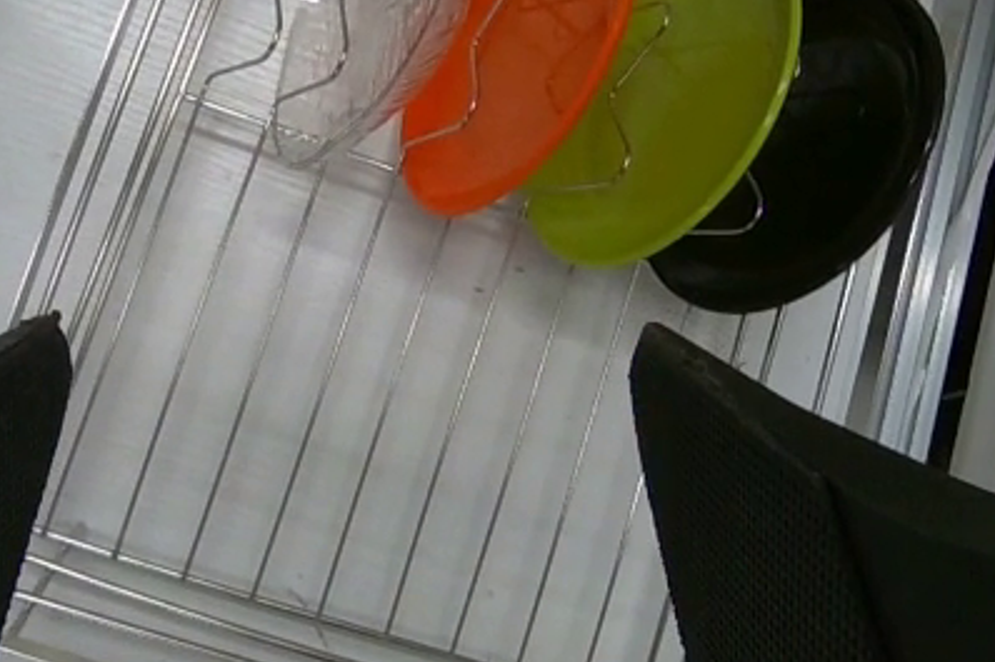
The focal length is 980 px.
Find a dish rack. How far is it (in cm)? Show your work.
Pixel: (346, 520)
Edge pixels: (95, 92), (882, 378)
Size in the image = √((882 − 95)² + (378 − 92)²) = 837 px
Real size ≈ 41.3 cm
Depth = focal length × real size / size in the image = 980 × 41.3 / 837 = 48.4 cm
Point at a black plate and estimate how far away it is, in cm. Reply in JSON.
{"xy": [846, 151], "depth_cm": 36.6}
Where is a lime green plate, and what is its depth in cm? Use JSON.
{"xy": [706, 58], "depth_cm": 37.6}
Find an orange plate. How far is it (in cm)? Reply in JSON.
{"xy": [501, 106], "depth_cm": 37.9}
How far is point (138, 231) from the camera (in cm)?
44.3
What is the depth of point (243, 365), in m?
0.443
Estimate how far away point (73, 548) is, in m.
0.427
